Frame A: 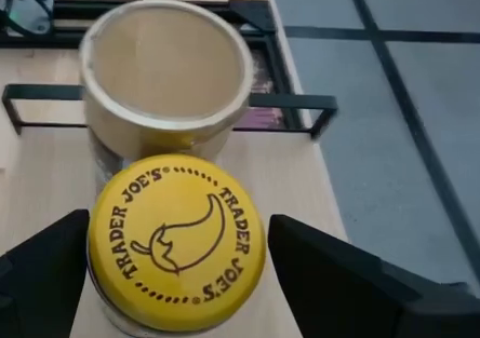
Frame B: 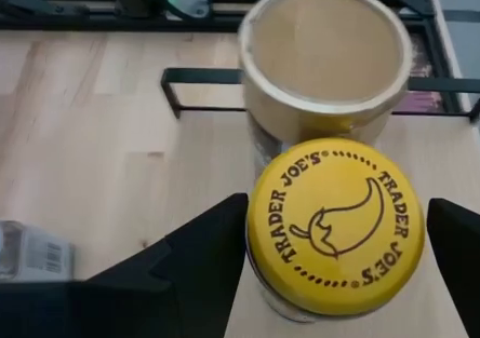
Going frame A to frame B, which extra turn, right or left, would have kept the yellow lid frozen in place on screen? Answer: right
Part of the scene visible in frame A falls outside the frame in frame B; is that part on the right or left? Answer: right
